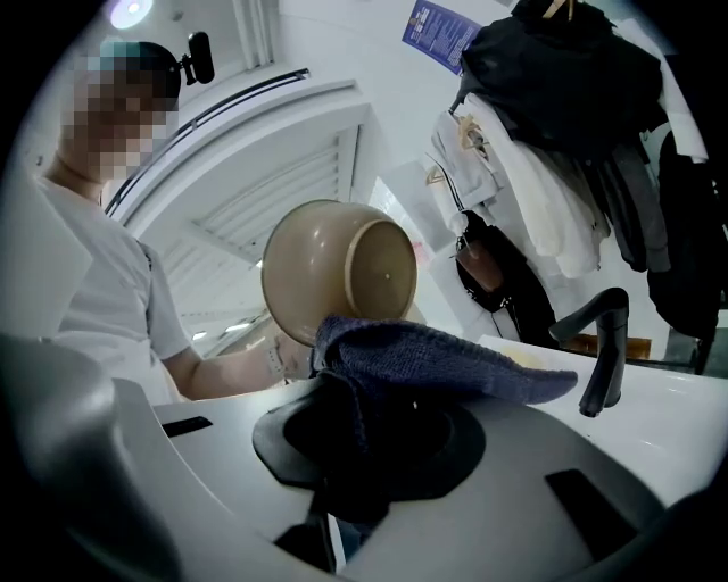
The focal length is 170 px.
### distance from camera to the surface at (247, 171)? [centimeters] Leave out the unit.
103.1

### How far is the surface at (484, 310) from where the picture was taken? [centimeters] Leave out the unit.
101.0

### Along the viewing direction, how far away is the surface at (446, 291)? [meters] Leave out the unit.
0.981

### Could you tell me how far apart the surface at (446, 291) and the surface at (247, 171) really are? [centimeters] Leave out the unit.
172.7

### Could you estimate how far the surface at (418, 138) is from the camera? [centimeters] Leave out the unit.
92.7

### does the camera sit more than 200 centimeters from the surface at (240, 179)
No.

